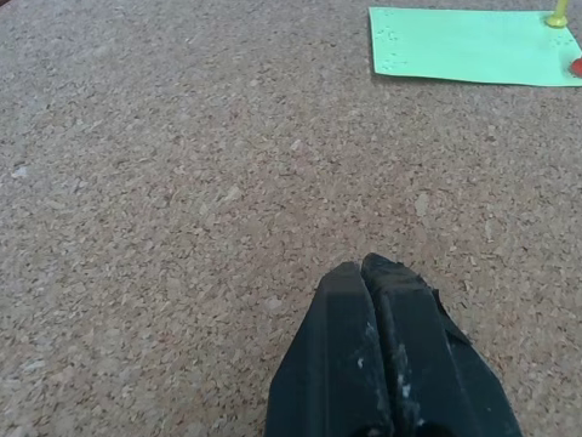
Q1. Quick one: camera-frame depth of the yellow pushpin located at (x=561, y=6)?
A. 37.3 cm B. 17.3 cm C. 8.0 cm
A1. B

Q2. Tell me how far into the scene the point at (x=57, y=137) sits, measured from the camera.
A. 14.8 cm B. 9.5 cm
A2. A

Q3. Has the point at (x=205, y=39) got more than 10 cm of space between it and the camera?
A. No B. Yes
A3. B

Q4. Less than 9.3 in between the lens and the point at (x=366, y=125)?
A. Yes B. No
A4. A

